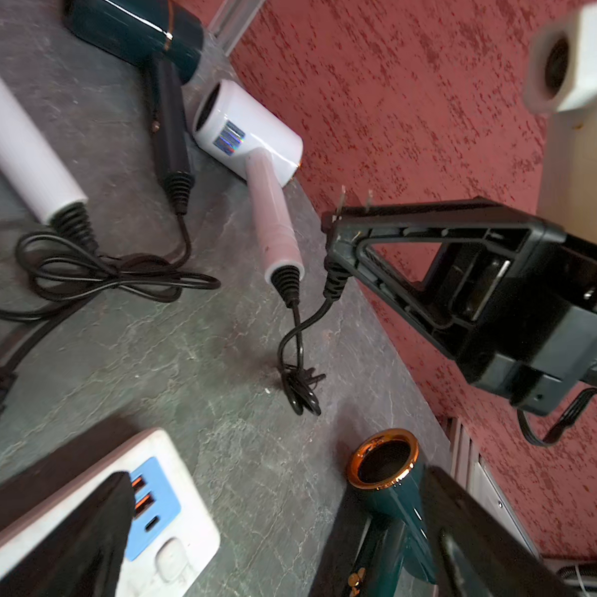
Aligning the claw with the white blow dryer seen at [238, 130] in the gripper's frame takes 3.9cm left and 7.4cm up.
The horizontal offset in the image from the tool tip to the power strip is 5.6cm left.
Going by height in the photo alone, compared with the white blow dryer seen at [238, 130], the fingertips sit lower.
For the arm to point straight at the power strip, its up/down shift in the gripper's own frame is 10.7cm down.
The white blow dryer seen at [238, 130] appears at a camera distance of 34.3cm.
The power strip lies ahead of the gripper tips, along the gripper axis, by 4.8cm.
